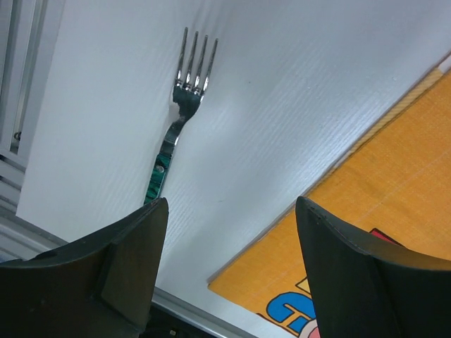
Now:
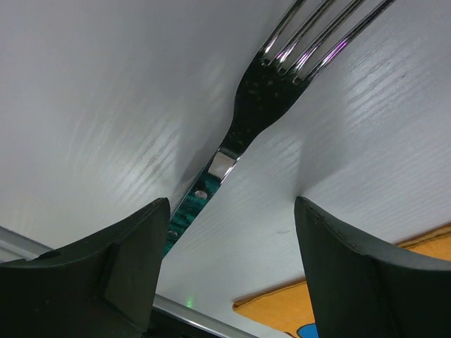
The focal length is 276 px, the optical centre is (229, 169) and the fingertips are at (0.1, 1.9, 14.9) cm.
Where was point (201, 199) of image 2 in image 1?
[161, 172]
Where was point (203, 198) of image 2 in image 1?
[162, 172]
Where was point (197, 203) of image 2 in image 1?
[159, 176]
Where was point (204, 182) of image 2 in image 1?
[160, 159]
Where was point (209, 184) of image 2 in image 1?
[163, 160]
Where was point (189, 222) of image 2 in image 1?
[156, 193]
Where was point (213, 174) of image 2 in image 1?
[165, 152]
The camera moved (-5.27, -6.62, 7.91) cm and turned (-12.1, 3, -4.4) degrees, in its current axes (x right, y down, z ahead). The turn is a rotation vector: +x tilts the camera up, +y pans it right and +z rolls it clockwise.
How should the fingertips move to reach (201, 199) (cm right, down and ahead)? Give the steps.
In image 1: (161, 172)
Lens distortion: small
Corrected for the turn = (161, 172) rotated by (12.1, -3, 4.4) degrees = (146, 107)
Parallax in y = 107 - 199 = -92 px
Pixels from centre = 107 - 169 = -62 px
Depth = (focal length * move down - pixels from centre * move ahead) / parallax = (276 * (-6.62) - (-62) * 7.91) / (-92) = (-1827.12 - (-490.42)) / (-92) = -1336.7 / (-92) = 14.5 cm
Right of the camera = (x - centre x) * depth / focal length = (201 - 229) * 14.5 / 276 = -1.5 cm
Down from the camera = (y - centre y) * depth / focal length = (199 - 169) * 14.5 / 276 = 1.6 cm
From the fingertips = (right, down, depth) - fingertips = (-1.5, 1.6, 14.5) - (0.1, 1.9, 14.9) = (-1.6, -0.3, -0.4) cm
Between the fingers? yes
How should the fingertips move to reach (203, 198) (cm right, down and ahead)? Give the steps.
In image 1: (162, 172)
Lens distortion: small
Corrected for the turn = (162, 172) rotated by (12.1, -3, 4.4) degrees = (147, 107)
Parallax in y = 107 - 198 = -91 px
Pixels from centre = 107 - 169 = -62 px
Depth = (focal length * move down - pixels from centre * move ahead) / parallax = (276 * (-6.62) - (-62) * 7.91) / (-91) = (-1827.12 - (-490.42)) / (-91) = -1336.7 / (-91) = 14.7 cm
Right of the camera = (x - centre x) * depth / focal length = (203 - 229) * 14.7 / 276 = -1.4 cm
Down from the camera = (y - centre y) * depth / focal length = (198 - 169) * 14.7 / 276 = 1.5 cm
From the fingertips = (right, down, depth) - fingertips = (-1.4, 1.5, 14.7) - (0.1, 1.9, 14.9) = (-1.5, -0.4, -0.2) cm
Between the fingers? yes
